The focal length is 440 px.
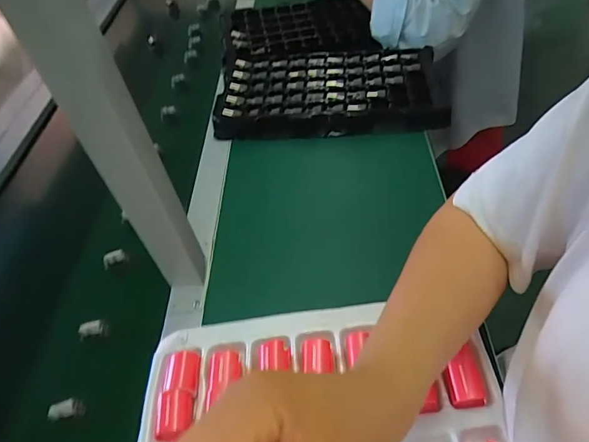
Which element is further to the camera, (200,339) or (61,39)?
(200,339)

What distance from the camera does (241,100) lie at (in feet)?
2.34

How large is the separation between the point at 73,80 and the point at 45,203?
0.28 metres

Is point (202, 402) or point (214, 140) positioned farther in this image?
point (214, 140)

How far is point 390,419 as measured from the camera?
223mm

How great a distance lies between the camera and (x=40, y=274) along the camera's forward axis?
1.893ft

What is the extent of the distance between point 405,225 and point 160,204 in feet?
1.50

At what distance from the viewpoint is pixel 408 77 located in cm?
71.6

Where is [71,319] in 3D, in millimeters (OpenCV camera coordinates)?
(-281, 126, 585)

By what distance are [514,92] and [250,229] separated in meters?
0.63

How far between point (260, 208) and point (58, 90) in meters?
0.42

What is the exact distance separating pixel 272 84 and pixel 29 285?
455 millimetres

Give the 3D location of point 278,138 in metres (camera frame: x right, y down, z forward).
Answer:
(-0.022, -0.125, 0.673)

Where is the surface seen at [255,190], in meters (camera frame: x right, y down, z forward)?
(-0.060, -0.047, 0.705)

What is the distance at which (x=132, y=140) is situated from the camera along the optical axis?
36.3cm

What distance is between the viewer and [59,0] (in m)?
0.30

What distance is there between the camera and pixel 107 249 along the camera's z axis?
22.13 inches

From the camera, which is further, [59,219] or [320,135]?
[320,135]

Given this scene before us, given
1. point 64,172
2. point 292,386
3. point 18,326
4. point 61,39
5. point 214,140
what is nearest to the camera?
point 292,386

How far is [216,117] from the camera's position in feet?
2.25

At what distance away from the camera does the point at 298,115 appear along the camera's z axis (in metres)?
0.67

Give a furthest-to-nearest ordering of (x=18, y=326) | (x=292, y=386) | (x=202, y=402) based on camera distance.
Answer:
(x=18, y=326)
(x=202, y=402)
(x=292, y=386)

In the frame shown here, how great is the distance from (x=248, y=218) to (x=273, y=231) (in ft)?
0.15
